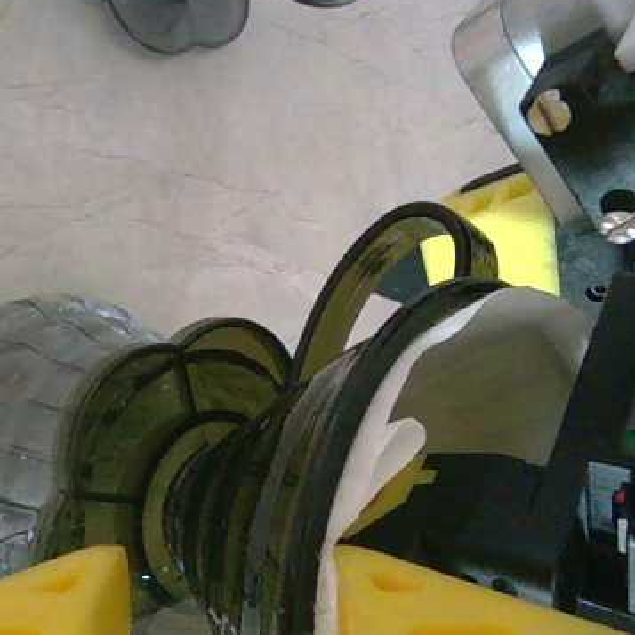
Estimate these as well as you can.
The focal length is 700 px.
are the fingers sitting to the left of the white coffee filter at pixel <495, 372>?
Yep

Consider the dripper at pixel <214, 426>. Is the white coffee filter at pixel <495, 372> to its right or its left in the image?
Right

